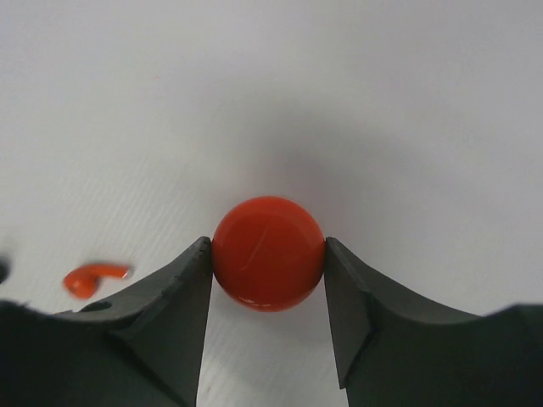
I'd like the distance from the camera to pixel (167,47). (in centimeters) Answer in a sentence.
The range from the camera to pixel (167,47) is 17.8 cm.

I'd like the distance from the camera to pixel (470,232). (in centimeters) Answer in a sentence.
The range from the camera to pixel (470,232) is 16.5 cm.

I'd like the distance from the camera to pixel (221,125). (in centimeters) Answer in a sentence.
The range from the camera to pixel (221,125) is 17.4 cm.

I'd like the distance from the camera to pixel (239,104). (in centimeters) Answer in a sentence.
The range from the camera to pixel (239,104) is 17.4 cm.

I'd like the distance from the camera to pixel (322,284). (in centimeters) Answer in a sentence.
The range from the camera to pixel (322,284) is 16.6 cm.

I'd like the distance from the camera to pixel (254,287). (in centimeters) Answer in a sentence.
The range from the camera to pixel (254,287) is 12.9 cm.

